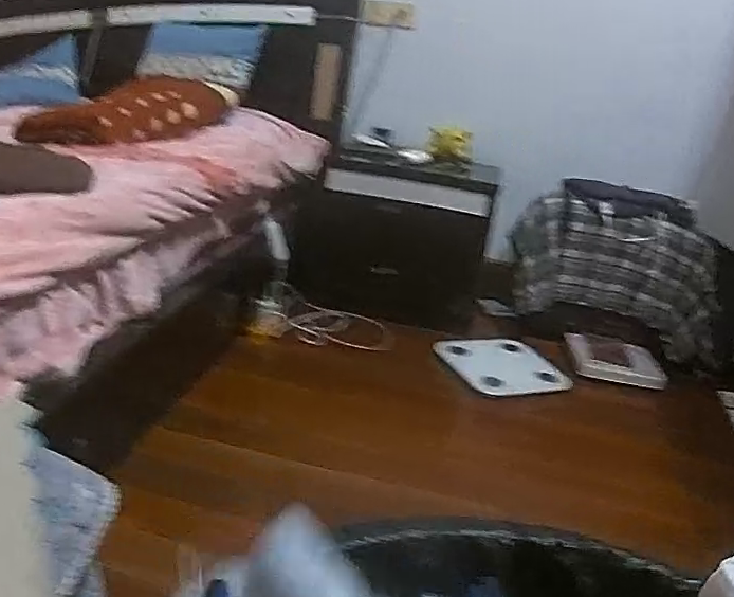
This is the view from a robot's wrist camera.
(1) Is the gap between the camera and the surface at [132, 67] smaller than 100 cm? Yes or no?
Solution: No.
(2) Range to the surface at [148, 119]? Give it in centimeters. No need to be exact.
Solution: 153
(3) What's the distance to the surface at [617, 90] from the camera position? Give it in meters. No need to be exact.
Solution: 1.89
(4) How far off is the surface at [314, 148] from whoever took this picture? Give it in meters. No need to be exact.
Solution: 1.98
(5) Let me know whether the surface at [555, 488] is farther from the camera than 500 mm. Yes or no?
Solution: Yes.
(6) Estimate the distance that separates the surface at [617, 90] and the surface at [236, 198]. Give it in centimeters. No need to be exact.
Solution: 125
